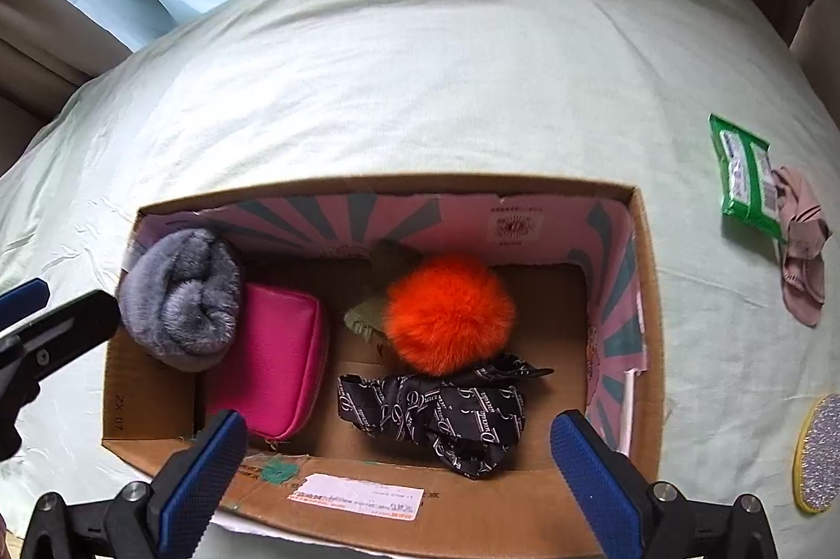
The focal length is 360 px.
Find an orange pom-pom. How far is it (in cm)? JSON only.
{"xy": [449, 314], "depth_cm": 18.3}
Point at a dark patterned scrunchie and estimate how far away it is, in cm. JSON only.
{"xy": [469, 415], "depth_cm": 19.1}
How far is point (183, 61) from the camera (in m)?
0.429
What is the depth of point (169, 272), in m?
0.188
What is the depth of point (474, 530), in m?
0.138
